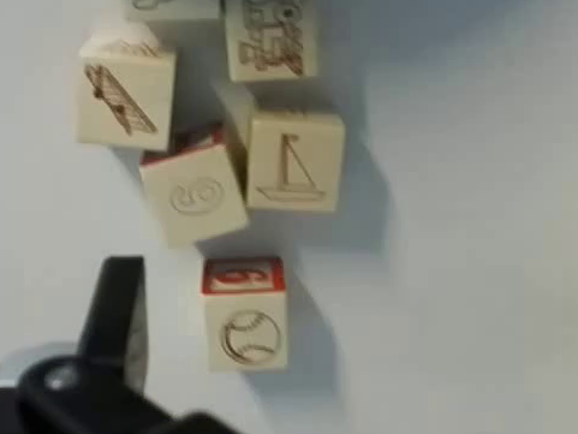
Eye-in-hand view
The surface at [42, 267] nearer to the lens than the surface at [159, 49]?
No.
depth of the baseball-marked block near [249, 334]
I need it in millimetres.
311
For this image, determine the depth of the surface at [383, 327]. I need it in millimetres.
350
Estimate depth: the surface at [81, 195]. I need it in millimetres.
320
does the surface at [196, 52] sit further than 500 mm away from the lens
No.
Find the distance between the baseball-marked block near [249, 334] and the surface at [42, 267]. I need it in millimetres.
85
